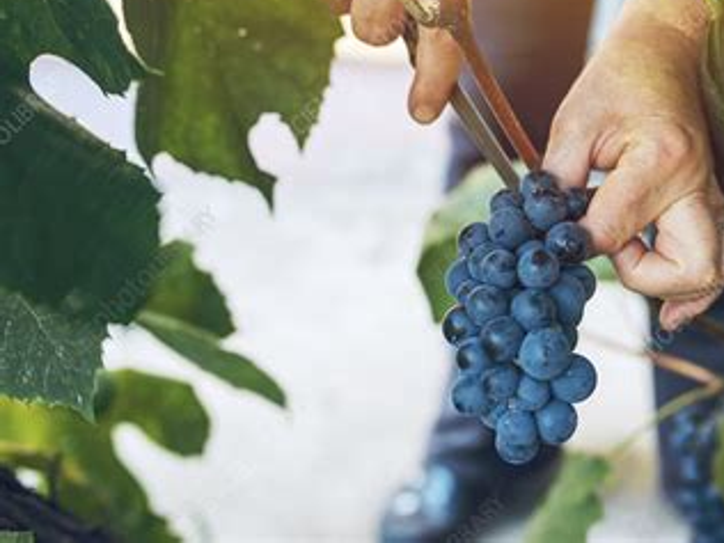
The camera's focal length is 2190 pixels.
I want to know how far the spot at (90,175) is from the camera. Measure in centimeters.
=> 75.0 cm
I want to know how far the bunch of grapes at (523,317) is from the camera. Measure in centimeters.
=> 71.7 cm
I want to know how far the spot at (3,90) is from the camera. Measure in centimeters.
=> 74.5 cm
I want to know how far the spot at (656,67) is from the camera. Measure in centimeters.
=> 80.6 cm
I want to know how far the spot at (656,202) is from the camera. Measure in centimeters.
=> 77.4 cm
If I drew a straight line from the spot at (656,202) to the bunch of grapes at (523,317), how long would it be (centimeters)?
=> 8.2 cm
